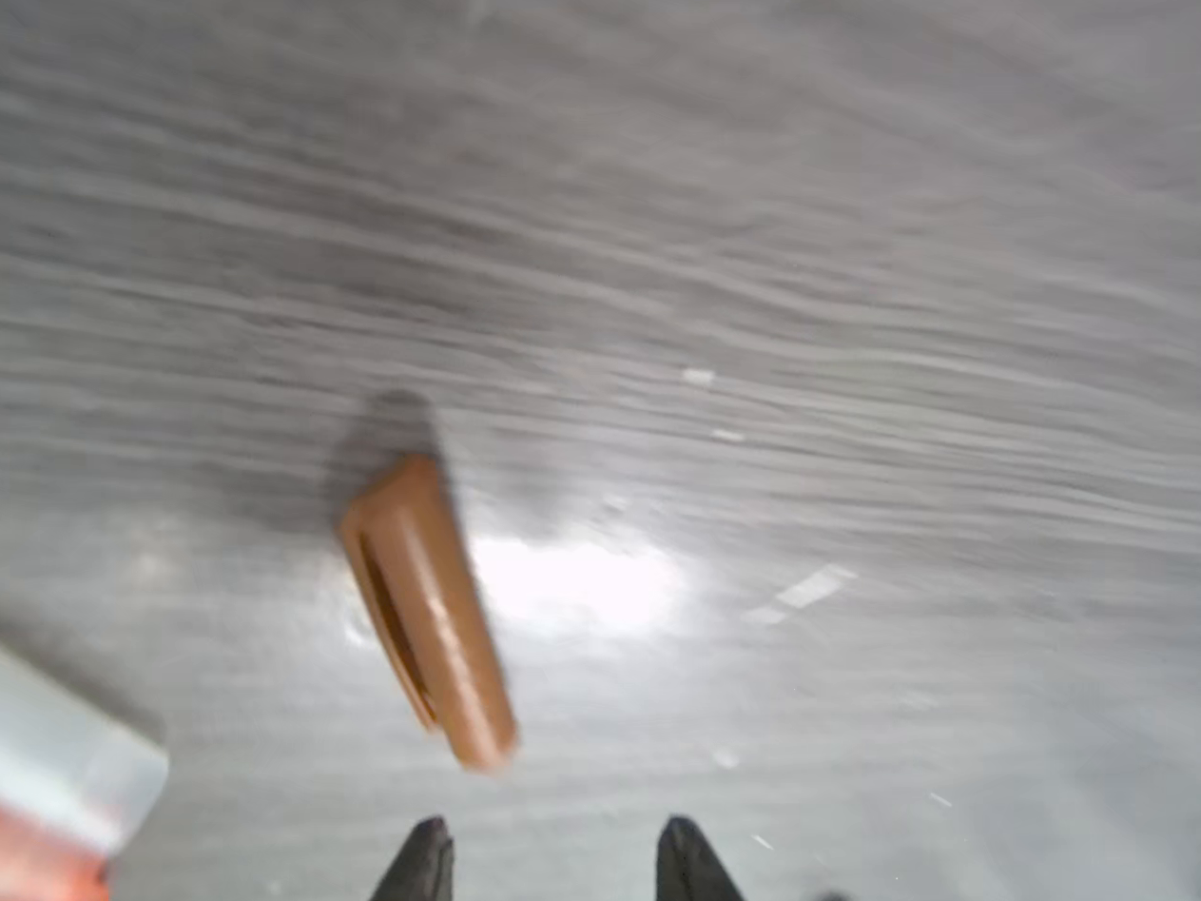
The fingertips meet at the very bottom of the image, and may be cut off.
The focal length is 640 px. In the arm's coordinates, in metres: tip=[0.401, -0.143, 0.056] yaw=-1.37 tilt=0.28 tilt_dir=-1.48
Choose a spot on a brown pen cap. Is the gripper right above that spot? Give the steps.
Brown pen cap: at (428, 611)
Spot straight below the gripper: (507, 731)
Gap right in the picture ~ -0.012 m
Gap up in the picture ~ 0.029 m
Picture right, in the arm's axes = (cos(yaw), sin(yaw)) = (cos(-1.37), sin(-1.37)) = (0.199, -0.980)
Picture up, in the arm's axes = (-sin(yaw), cos(yaw)) = (0.980, 0.199)
Move = gap right * picture right + gap up * picture up = -0.012 * (0.199, -0.980) + 0.029 * (0.980, 0.199) = (0.026, 0.018) m
Goal = tip + move = (0.401, -0.143) + (0.026, 0.018) = (0.427, -0.125) m
Distance to move = sqrt(0.026**2 + 0.018**2) = 0.032 m
Lined up (within 0.02 m)? 0.032 >= 0.02, so no
